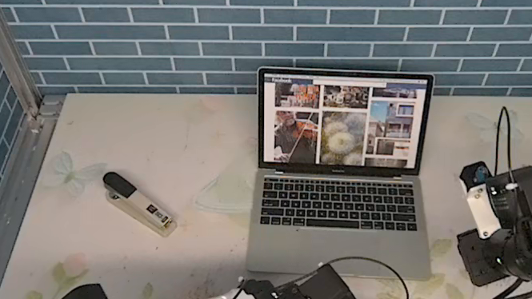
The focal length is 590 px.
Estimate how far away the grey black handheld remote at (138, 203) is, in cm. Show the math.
Opposite edges: (101, 178), (175, 228)
Physical size: about 15.9 cm
Size in the image = sqrt((175 - 101)^2 + (228 - 178)^2) = 89 px
Distance = focal length * physical size / size in the image = 590 * 15.9 / 89 = 105.4 cm
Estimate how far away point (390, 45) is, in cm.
115.6
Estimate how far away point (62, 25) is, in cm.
112.8
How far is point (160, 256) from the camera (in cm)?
100.1
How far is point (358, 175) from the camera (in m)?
1.095
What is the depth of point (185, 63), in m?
1.198
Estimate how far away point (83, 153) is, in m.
1.139
